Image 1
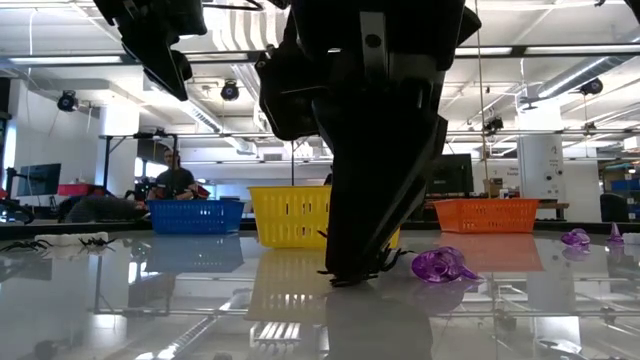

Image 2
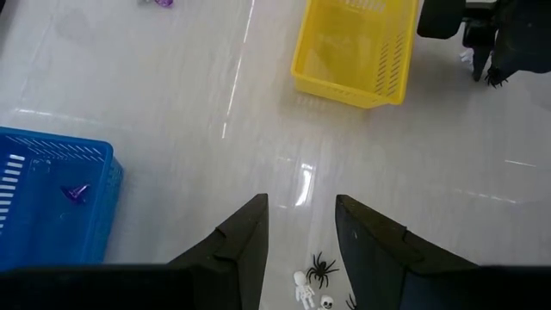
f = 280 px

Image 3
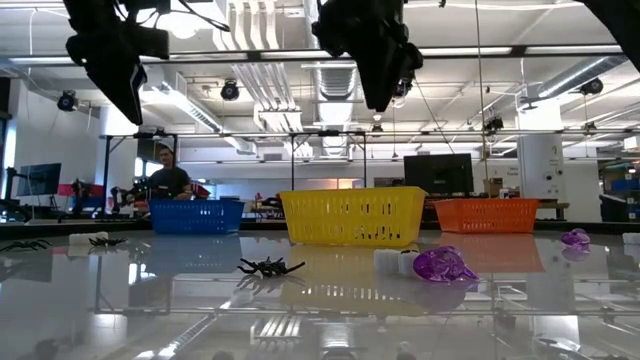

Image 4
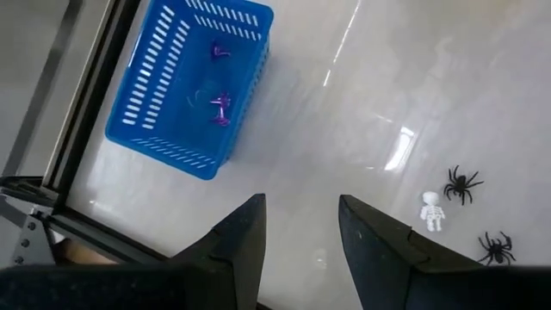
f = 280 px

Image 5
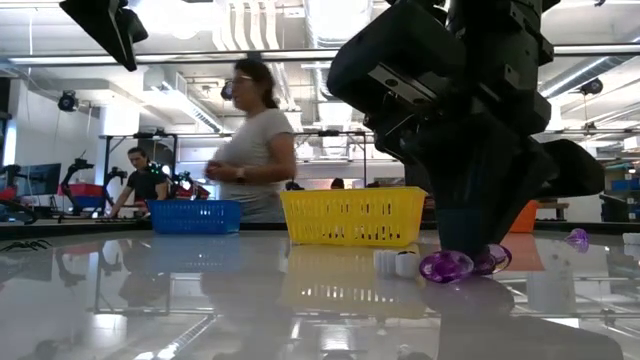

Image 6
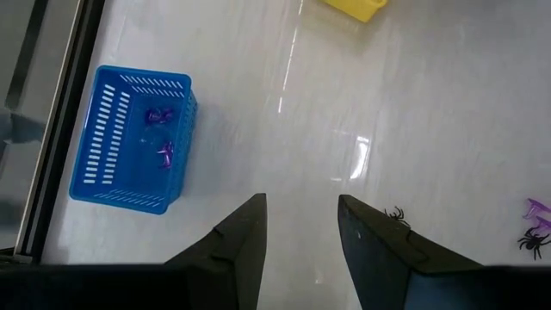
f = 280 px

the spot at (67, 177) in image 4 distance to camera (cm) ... 31.4
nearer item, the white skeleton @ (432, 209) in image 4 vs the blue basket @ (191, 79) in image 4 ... white skeleton
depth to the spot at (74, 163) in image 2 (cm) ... 27.4
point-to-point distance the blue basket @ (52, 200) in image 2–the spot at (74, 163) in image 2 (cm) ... 4.0
